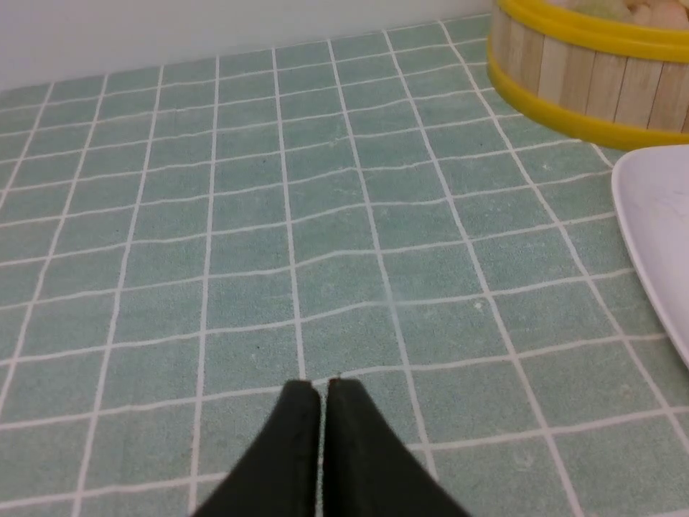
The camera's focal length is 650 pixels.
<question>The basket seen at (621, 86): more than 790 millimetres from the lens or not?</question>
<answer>No</answer>
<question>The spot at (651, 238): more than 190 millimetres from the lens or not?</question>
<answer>Yes</answer>
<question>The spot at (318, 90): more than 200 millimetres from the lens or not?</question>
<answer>Yes</answer>
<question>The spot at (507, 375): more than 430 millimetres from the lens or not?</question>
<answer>No</answer>
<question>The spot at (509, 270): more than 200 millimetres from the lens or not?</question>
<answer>Yes</answer>
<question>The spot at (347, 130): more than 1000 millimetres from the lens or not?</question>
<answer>No</answer>
